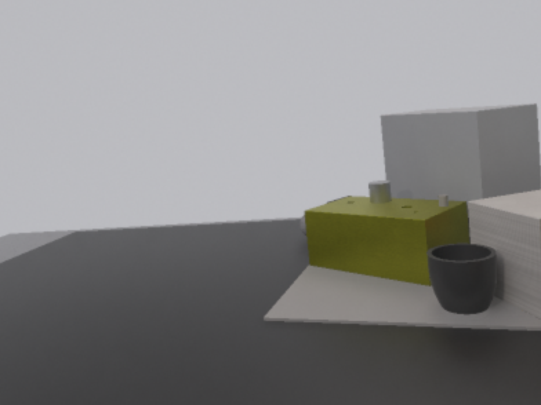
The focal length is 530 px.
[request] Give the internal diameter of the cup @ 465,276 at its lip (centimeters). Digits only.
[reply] 5
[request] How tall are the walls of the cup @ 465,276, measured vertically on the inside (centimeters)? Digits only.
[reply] 5
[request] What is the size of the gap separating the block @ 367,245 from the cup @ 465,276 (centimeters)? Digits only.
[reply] 3
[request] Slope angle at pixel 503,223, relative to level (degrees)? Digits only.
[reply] 90
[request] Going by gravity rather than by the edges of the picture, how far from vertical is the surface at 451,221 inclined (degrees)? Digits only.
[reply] 0
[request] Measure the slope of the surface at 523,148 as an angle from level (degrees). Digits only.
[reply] 90
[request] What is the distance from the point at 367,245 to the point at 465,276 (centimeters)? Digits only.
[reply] 15
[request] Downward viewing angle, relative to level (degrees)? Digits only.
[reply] 10
